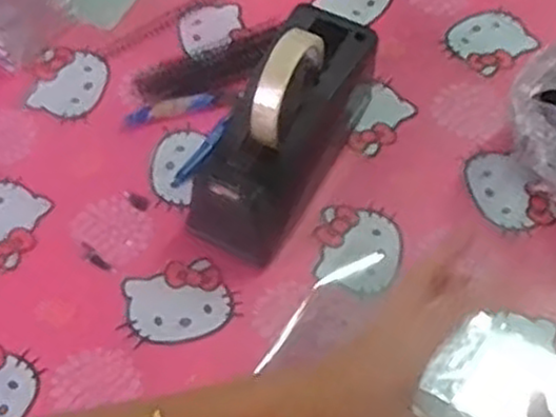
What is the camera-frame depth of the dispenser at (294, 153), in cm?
65.4
